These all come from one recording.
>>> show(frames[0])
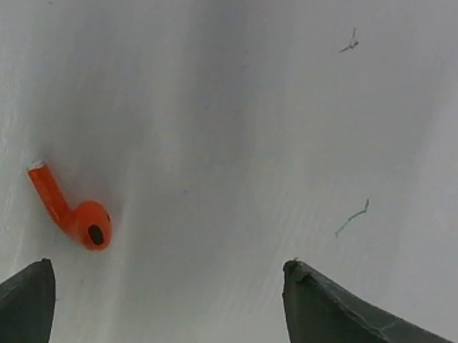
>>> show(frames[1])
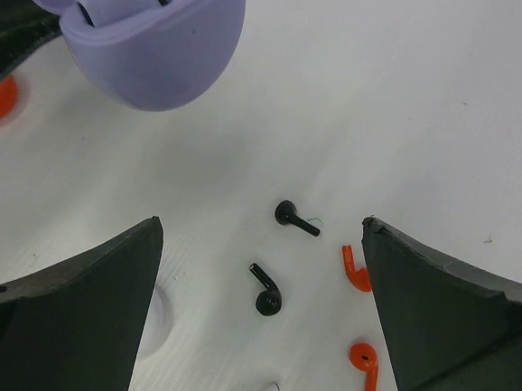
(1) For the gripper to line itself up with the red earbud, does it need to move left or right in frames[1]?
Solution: right
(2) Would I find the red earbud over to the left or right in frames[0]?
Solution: left
